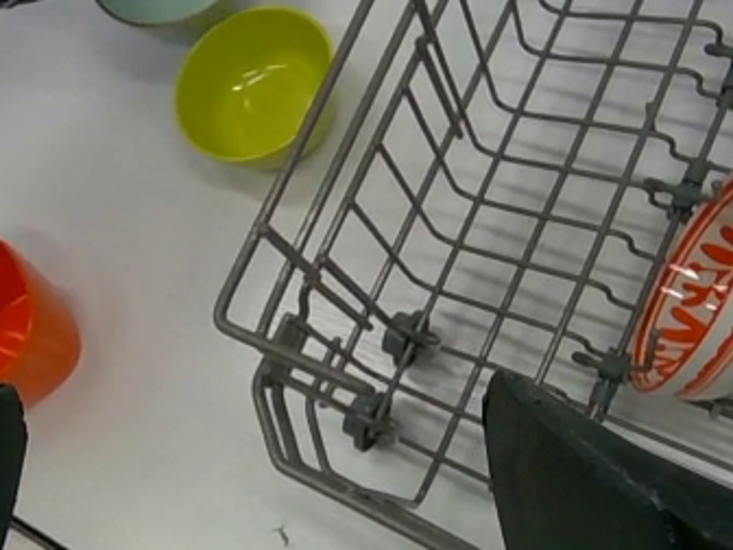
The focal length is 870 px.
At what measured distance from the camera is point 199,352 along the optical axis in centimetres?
55.8

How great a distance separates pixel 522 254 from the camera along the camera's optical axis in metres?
0.51

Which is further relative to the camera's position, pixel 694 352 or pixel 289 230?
pixel 289 230

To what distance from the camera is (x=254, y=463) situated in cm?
52.4

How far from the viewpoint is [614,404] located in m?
0.47

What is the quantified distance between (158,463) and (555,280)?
0.27 m

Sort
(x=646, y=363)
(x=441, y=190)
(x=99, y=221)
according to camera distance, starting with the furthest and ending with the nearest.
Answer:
(x=99, y=221) > (x=441, y=190) > (x=646, y=363)

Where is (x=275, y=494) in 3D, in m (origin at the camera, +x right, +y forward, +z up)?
(-0.055, 0.514, -0.131)

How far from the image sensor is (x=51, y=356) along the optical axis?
54.4 cm

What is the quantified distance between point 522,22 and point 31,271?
354mm

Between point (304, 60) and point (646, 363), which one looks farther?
point (304, 60)

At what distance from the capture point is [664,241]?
474 mm

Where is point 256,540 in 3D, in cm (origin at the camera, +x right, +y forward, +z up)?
(-6.6, 50.8, -15.8)

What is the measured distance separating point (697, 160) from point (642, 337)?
10.9cm

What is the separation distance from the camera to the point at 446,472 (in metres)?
0.49

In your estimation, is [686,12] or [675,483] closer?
[675,483]

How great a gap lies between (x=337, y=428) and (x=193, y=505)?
10.4cm

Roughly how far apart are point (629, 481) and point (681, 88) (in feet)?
1.50

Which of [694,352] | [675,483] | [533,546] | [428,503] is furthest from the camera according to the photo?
[428,503]

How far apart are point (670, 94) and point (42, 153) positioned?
1.463 ft

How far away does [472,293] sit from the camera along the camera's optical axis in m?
0.51

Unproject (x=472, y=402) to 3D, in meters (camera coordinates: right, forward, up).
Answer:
(0.058, 0.486, -0.071)

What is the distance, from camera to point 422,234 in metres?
0.54
